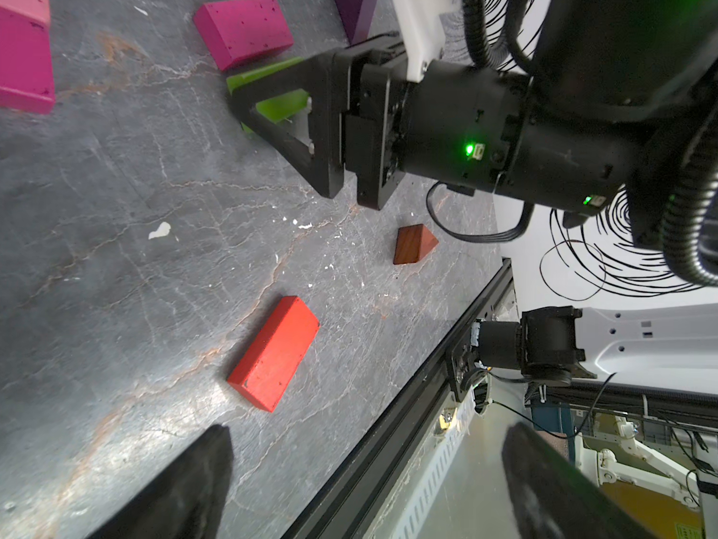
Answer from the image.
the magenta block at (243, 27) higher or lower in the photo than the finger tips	higher
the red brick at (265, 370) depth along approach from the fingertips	8 cm
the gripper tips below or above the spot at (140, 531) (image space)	above
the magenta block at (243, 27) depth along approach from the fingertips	17 cm
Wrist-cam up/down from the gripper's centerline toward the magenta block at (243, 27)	up
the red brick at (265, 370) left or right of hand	left
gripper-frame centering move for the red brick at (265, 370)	left: 6 cm, down: 5 cm
